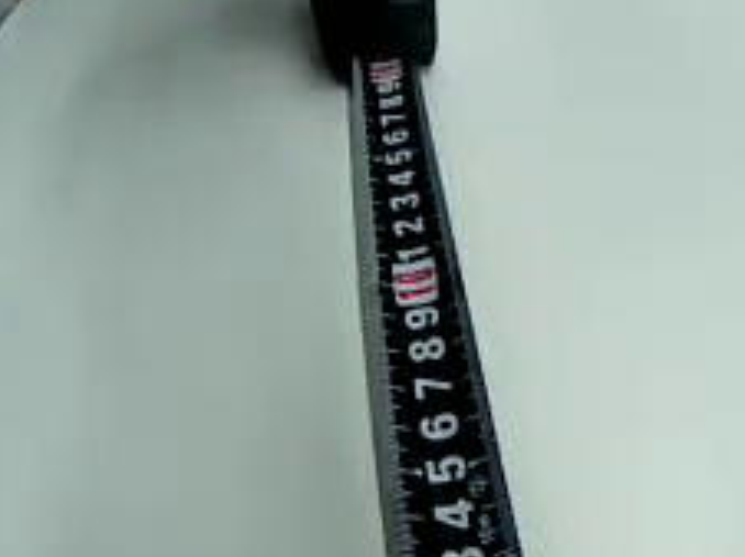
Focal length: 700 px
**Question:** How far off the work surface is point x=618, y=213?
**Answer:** It's 0.0 inches up.

